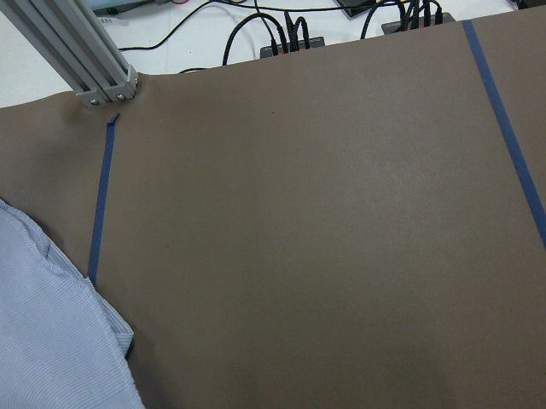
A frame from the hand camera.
Query: Guess how far the surface at 5,93 is from the lens. (Unit: metres)
Result: Around 0.668 m
Query: Let me know the depth of the surface at 232,245. (Unit: metres)
Result: Around 0.361 m
Query: Give the depth of the surface at 95,44 relative to the camera. (Unit: metres)
Result: Around 0.387 m
Query: Length of the straight line joining the surface at 517,240 and the surface at 164,269? (Unit: metres)
Result: Around 0.303 m
Query: Camera distance of the surface at 258,146? (Unit: metres)
Result: Around 0.403 m
Query: Please report the distance between the lens and the surface at 164,269. (Unit: metres)
Result: Around 0.364 m
Query: The surface at 517,240 or the surface at 14,77, farther from camera?
Result: The surface at 14,77
